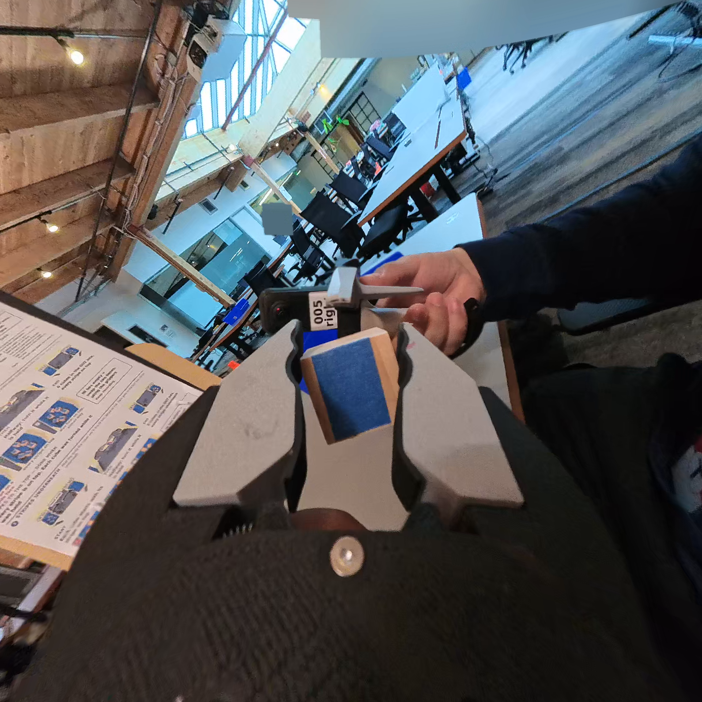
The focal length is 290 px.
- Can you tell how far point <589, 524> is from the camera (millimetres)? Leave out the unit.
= 58
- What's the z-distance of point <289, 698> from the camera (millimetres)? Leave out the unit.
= 37
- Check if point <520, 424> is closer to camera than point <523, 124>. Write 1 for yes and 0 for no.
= 1
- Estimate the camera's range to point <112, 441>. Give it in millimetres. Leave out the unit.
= 481
